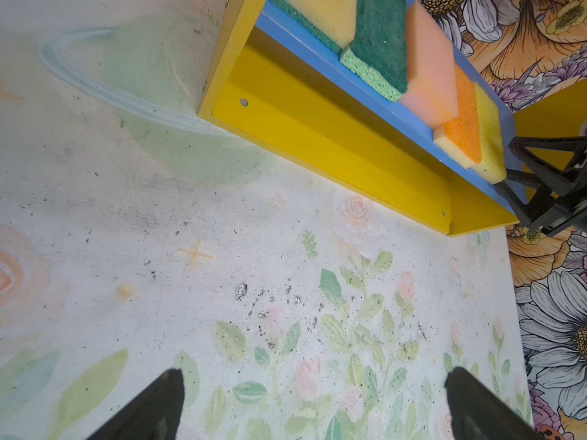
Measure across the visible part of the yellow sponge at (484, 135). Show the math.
Physical size ≈ 12.5 cm
Edge pixels: (478, 85), (490, 183)
Size in the image = √((490 - 478)² + (183 - 85)²) = 99 px
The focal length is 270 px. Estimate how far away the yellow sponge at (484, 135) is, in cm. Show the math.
Distance from the camera = focal length × physical size / size in the image = 270 × 12.5 / 99 = 34.1 cm
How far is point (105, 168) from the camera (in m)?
0.240
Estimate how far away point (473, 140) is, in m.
0.321
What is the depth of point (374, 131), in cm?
46.3
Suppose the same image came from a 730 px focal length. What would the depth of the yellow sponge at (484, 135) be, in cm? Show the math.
Distance from the camera = focal length × physical size / size in the image = 730 × 12.5 / 99 = 92.2 cm
